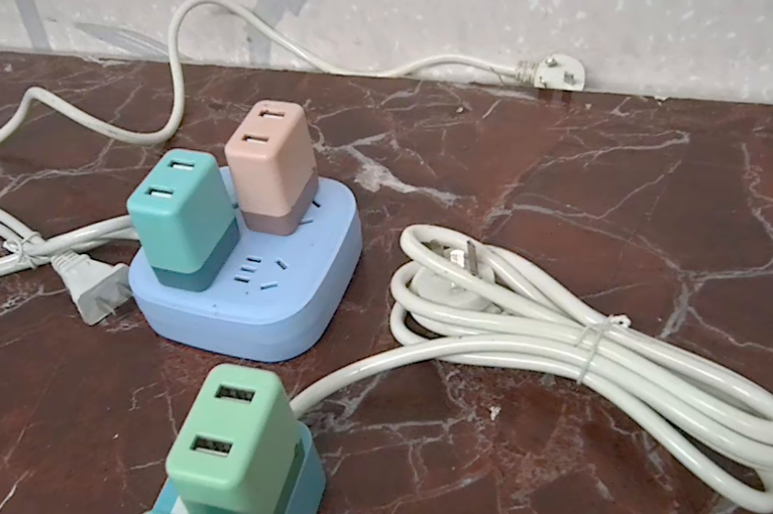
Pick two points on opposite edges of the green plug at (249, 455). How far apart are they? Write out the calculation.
Actual span ≈ 4.0 cm
Endpoints: (184, 424), (294, 477)
Span in the image = √((294 − 184)² + (477 − 424)²) = 122 px
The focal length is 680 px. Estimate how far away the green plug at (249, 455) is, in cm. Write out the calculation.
Distance = focal length × actual span ÷ span in the image = 680 × 4.0 ÷ 122 = 22.3 cm
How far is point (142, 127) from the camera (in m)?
0.462
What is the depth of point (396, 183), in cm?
39.9
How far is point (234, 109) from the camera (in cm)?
46.6
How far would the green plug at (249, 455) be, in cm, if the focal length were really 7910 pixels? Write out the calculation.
Distance = focal length × actual span ÷ span in the image = 7910 × 4.0 ÷ 122 = 259.3 cm
